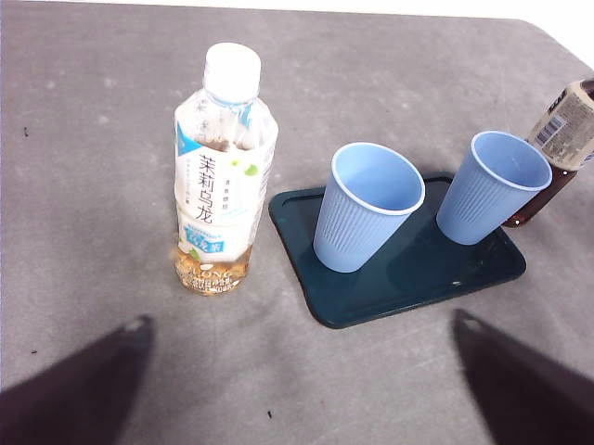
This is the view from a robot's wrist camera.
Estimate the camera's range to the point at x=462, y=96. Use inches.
27.1 in
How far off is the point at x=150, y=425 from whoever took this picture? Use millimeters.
297 mm
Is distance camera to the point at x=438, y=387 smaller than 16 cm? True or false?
false
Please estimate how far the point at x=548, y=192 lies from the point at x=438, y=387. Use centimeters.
25.8 cm
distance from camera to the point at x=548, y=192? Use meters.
0.471 m
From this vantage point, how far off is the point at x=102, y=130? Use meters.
0.455 m
